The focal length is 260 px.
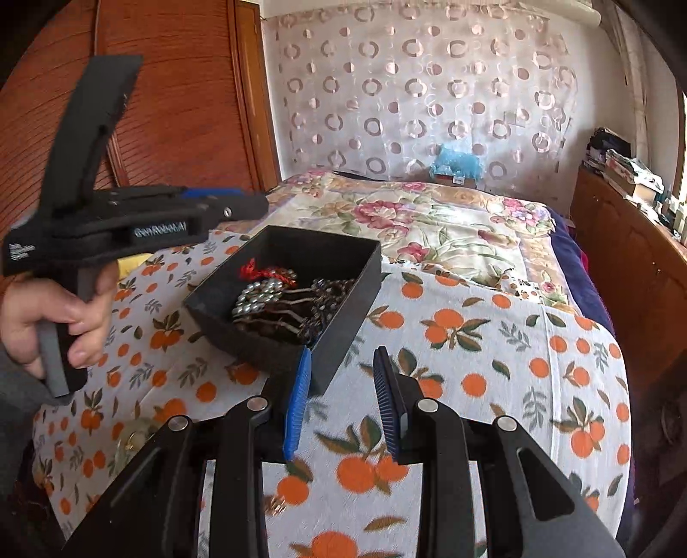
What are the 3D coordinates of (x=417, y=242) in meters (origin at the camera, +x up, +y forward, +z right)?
(0.157, 0.843, 0.251)

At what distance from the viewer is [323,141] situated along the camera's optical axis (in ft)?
6.259

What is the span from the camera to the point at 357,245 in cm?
23.4

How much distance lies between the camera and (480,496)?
11.1 cm

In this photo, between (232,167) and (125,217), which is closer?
(125,217)

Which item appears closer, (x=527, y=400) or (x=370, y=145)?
(x=527, y=400)

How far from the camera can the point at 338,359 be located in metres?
0.192

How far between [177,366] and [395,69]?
2038 millimetres

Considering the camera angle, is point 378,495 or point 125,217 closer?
point 125,217

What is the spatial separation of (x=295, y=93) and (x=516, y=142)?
1723mm

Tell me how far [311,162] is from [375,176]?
578 mm

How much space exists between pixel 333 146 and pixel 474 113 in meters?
1.128

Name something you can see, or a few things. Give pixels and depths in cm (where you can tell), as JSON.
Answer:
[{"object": "pearl strand", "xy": [253, 298]}, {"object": "black open box", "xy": [343, 253], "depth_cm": 24.5}, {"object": "orange-print cloth", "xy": [493, 365], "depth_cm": 18.3}, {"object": "floral quilt", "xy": [429, 219], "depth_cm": 98.0}, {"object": "red cord bracelet", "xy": [255, 274]}]

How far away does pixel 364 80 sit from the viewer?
1.469 meters

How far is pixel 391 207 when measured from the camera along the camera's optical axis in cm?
108.1

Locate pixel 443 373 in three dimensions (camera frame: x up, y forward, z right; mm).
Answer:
(-64, 185, 77)

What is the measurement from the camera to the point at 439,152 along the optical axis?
1.661 metres

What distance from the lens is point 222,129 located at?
0.958 m
